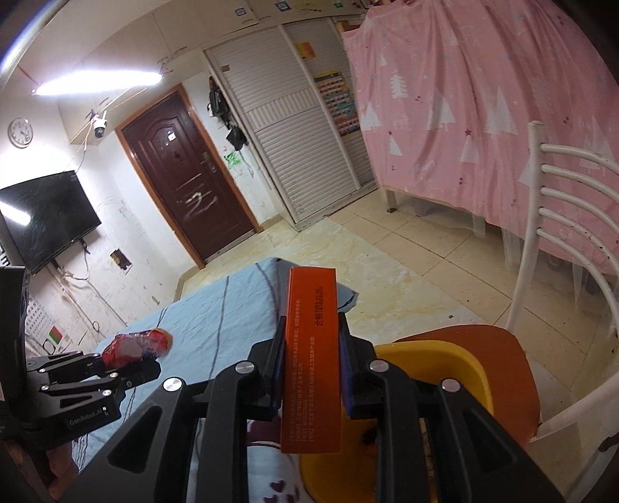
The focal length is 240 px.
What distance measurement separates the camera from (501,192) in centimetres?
78.9

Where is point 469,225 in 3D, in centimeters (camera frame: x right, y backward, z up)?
(96.5, -119.9, 23.5)

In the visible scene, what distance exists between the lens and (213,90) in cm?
149.3

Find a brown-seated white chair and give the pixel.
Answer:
(530, 242)

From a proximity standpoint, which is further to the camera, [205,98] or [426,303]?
[205,98]

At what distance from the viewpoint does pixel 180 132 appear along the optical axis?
1.99 meters

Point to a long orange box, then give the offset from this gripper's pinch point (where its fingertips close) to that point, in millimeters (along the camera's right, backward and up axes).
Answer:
(311, 360), offset (-1, 35, -3)

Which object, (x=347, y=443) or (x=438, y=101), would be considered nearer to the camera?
(x=347, y=443)

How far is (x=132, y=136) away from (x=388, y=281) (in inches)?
112.71

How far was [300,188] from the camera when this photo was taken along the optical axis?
2109 millimetres

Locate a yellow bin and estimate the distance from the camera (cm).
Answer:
(464, 371), 22.1 cm

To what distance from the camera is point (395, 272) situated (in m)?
1.32

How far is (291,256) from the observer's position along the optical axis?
1.98 metres

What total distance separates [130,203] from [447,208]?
10.042 ft

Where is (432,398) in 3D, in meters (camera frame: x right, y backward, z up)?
(0.042, -0.064, -0.046)

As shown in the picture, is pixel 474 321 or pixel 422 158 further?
pixel 422 158

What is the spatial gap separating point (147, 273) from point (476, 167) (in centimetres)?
264.0

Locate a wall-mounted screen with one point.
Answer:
[42,216]

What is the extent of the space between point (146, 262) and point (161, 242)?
1.508 ft

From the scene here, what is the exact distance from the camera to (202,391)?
0.07 m

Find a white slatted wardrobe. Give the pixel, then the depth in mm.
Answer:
[293,135], 1878 mm

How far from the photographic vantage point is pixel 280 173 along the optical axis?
198.3cm

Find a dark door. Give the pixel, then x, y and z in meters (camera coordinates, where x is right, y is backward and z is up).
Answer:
(190, 174), at (-1.325, -2.235, 0.989)
